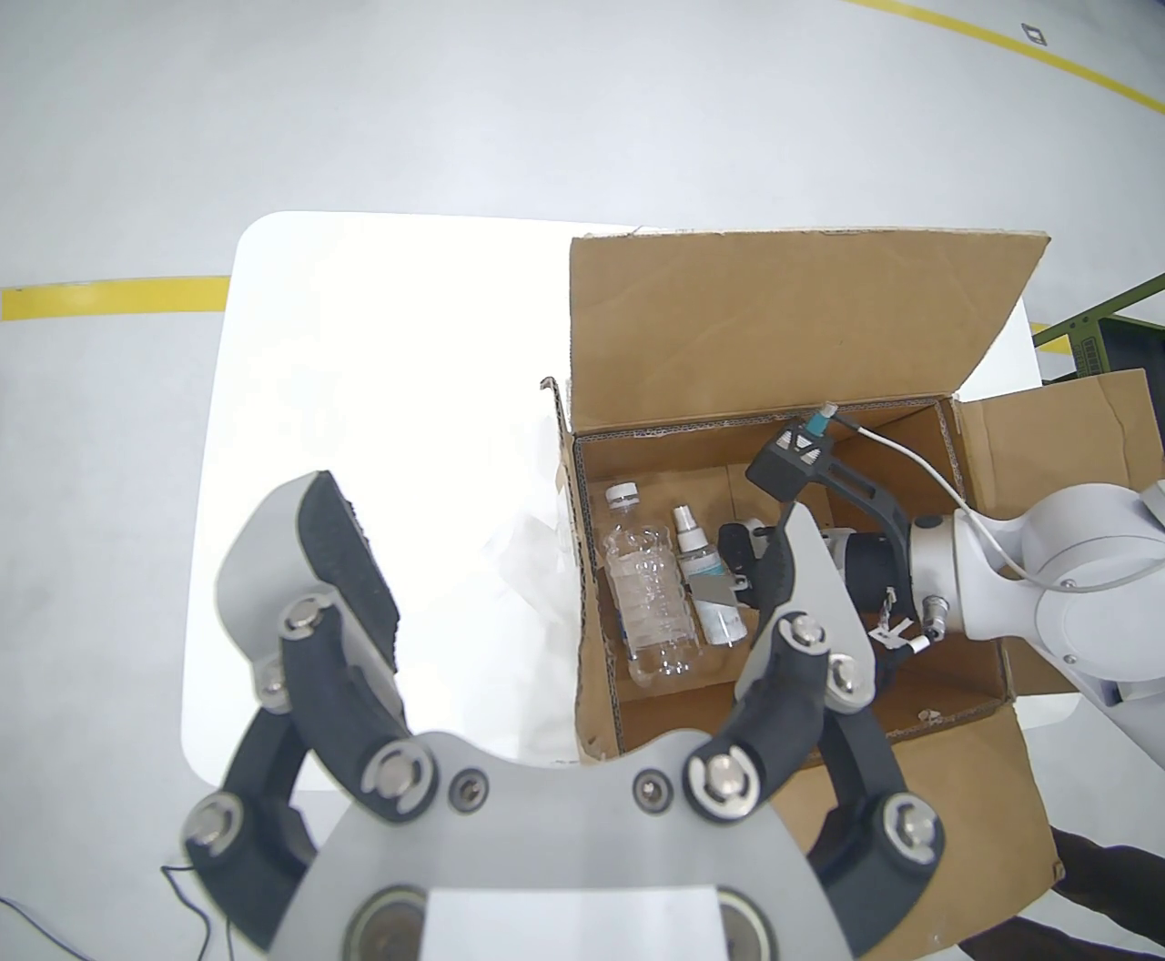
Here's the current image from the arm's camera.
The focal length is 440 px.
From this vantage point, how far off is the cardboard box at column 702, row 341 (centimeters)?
Maybe 25.7 centimeters.
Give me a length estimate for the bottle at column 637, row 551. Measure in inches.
About 7.1 inches, I think.
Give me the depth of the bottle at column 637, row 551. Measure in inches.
Roughly 15.8 inches.
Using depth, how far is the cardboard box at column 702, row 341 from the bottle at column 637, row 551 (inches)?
Around 8.1 inches.
